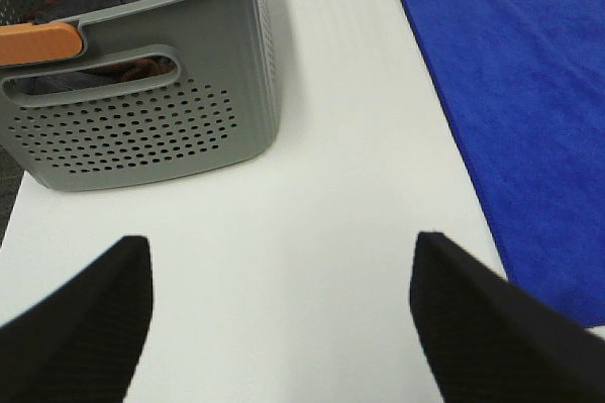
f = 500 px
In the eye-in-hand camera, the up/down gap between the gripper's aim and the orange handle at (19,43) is 18 millimetres up.
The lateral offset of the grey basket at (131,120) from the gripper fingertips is 109 millimetres left.
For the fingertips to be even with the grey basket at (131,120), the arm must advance 261 millimetres.
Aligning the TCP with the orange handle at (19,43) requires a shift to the left.
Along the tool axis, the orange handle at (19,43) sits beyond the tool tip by 205 millimetres.
